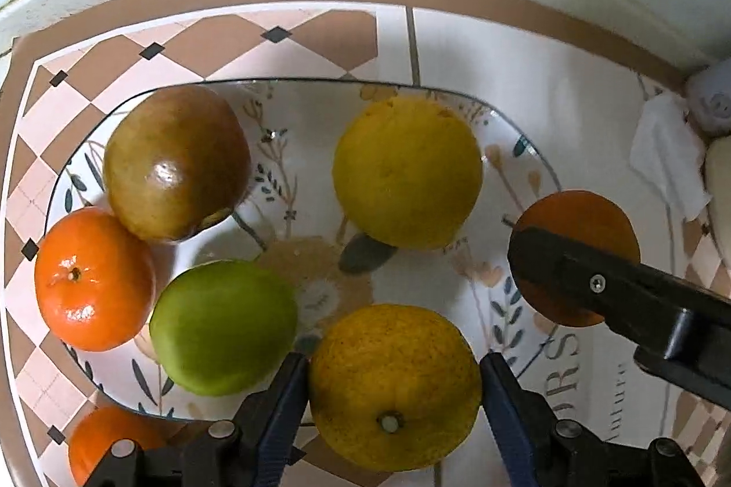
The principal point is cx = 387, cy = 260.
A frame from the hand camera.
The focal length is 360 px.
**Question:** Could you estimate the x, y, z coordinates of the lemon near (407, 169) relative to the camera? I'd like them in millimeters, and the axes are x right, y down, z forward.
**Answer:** 5, -34, 121

